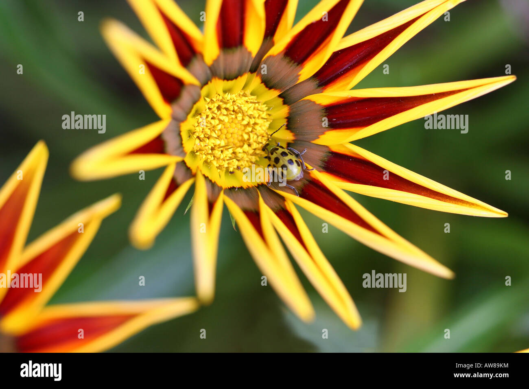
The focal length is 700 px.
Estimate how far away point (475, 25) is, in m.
0.127
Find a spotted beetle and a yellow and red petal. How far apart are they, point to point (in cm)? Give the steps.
Spotted beetle: pixel (285, 162), depth ≈ 10.1 cm
Yellow and red petal: pixel (377, 109), depth ≈ 10.1 cm
Offset in the image plane ≈ 1.5 cm
Depth offset = 10.1 - 10.1 = 0.0 cm
Total distance = √(offset in the image plane² + depth offset²) = √(1.5² + 0.0²) = 1.5 cm
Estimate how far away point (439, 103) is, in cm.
9.4
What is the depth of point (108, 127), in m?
0.115
